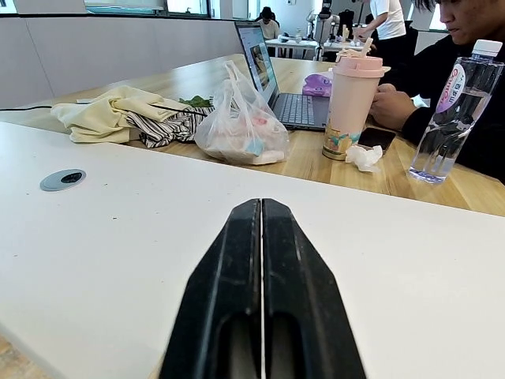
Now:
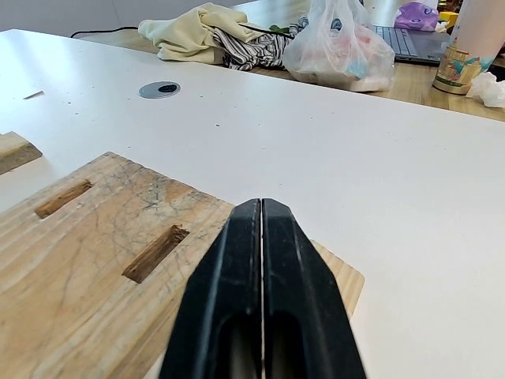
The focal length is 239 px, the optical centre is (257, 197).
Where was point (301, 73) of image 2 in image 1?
[209, 151]
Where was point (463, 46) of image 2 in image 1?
[335, 126]
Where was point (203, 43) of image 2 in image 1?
[116, 125]
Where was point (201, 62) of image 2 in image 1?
[115, 142]
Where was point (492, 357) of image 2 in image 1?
out of view
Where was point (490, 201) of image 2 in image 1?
[340, 274]
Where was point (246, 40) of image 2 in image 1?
[161, 120]
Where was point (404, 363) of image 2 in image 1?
out of view
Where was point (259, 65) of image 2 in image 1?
[176, 139]
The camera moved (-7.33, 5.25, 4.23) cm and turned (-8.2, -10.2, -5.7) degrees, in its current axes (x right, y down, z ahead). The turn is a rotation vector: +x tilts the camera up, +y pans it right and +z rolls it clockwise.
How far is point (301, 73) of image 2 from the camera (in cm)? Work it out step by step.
Match in image 1: (209, 151)
Lens distortion: small
Without the rotation = (209, 151) rotated by (8.2, 10.2, 5.7) degrees = (258, 113)
Shift in x = 258 - 301 = -43 px
Pixels from centre = 258 - 257 = 1 px
Depth = (focal length * move right - pixels from centre * move ahead) / shift = (239 * (-7.33) - 1 * 4.23) / (-43) = (-1751.87 - 4.23) / (-43) = -1756.1 / (-43) = 40.8 cm
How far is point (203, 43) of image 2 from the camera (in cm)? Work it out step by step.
Match in image 1: (116, 125)
Lens distortion: small
Without the rotation = (116, 125) rotated by (8.2, 10.2, 5.7) degrees = (171, 82)
Shift in y = 82 - 43 = 39 px
Pixels from centre = 82 - 197 = -115 px
Depth = (focal length * move down - pixels from centre * move ahead) / shift = (239 * 5.25 - (-115) * 4.23) / 39 = (1254.75 - (-486.45)) / 39 = 1741.2 / 39 = 44.6 cm
